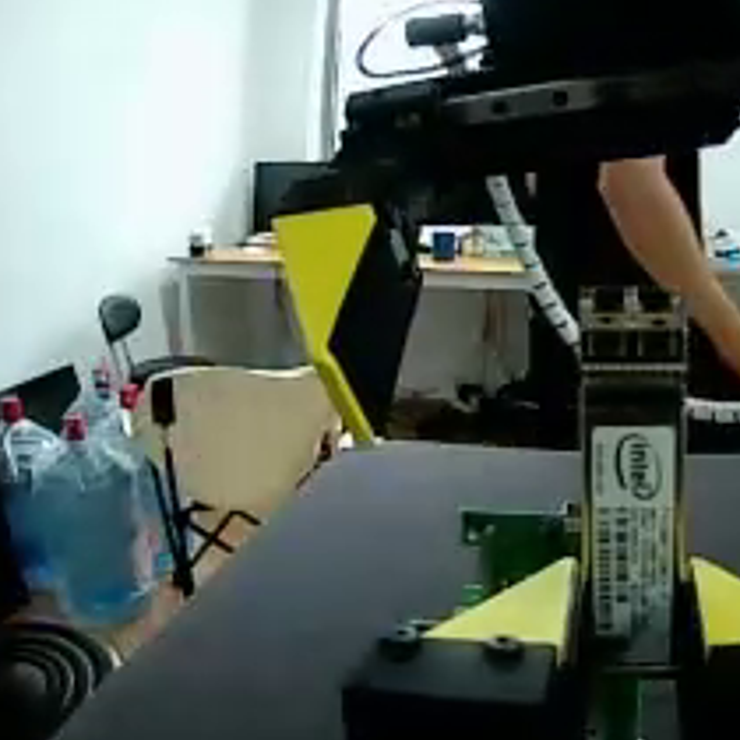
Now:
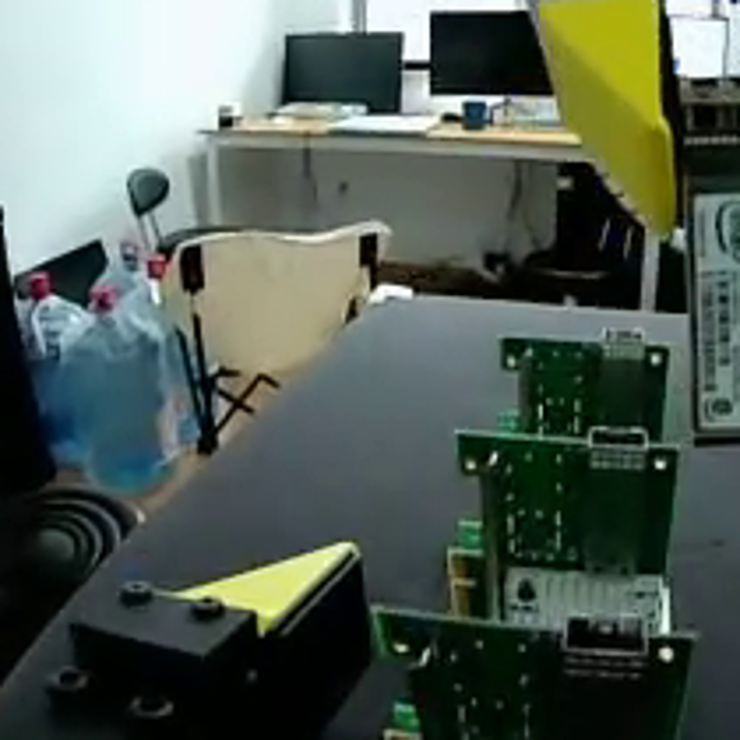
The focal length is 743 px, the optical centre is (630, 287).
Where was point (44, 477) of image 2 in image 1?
[17, 603]
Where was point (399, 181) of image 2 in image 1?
hidden
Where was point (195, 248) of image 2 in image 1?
[166, 381]
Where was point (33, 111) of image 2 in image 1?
[5, 230]
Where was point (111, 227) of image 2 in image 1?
[83, 353]
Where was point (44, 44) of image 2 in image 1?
[16, 162]
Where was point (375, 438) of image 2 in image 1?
[345, 593]
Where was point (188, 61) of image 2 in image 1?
[161, 184]
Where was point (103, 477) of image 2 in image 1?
[78, 607]
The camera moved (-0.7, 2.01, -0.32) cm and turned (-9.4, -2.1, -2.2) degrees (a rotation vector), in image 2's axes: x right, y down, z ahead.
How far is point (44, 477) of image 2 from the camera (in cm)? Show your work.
In image 1: (17, 603)
Lens distortion: too large to triangulate
Depth by eye ~ 140.5 cm
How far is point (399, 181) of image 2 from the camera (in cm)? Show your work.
In image 1: hidden, so can't triangulate
Depth by eye ~ 312.3 cm
